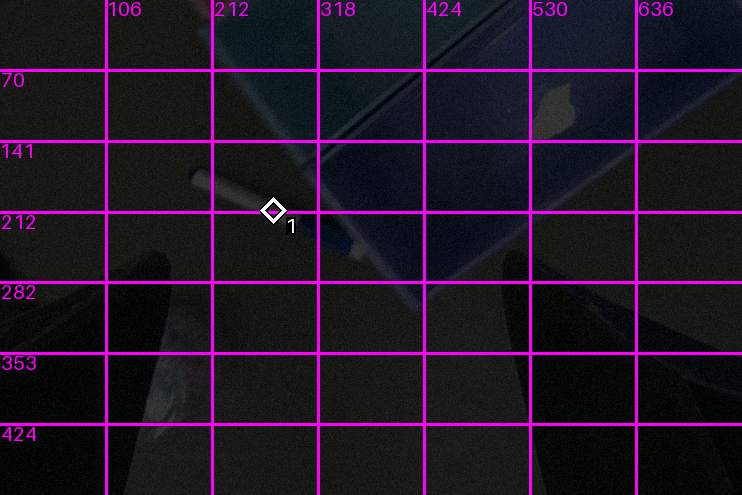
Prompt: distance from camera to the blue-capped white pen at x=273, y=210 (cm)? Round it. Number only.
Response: 33

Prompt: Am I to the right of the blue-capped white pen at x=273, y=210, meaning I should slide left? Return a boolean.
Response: true

